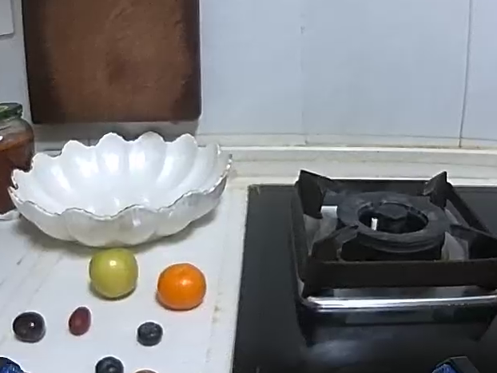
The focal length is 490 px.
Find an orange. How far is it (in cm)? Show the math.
Pixel: (181, 285)
Opposite edges: (156, 287), (206, 287)
Apparent size = 206 - 156 = 50 px
True size ≈ 4.6 cm
Depth = focal length · true size / apparent size = 490 · 4.6 / 50 = 45.1 cm
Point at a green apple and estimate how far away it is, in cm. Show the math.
Pixel: (113, 274)
Opposite edges: (113, 248), (113, 299)
Apparent size = 299 - 248 = 51 px
True size ≈ 4.8 cm
Depth = focal length · true size / apparent size = 490 · 4.8 / 51 = 46.1 cm
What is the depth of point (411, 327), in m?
0.401
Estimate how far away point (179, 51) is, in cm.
65.9
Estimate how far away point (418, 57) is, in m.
0.666
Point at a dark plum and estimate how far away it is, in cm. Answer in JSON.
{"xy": [29, 325], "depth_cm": 39.8}
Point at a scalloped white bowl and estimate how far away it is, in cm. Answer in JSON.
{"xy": [121, 192], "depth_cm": 69.2}
